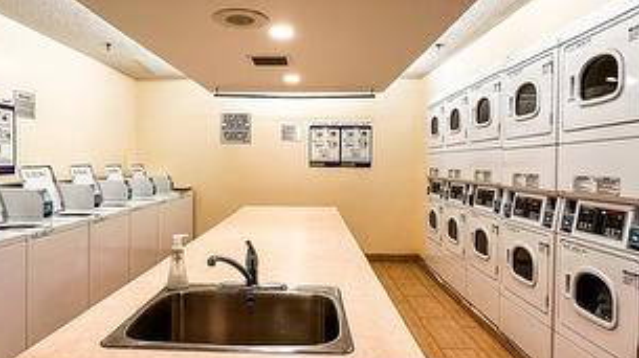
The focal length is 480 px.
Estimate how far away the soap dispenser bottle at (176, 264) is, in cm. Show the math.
Opposite edges: (177, 234), (177, 288)
True size ≈ 18.4 cm
Size in pixels = 288 - 234 = 54 px
Depth = focal length * true size / size in pixels = 480 * 18.4 / 54 = 163.6 cm
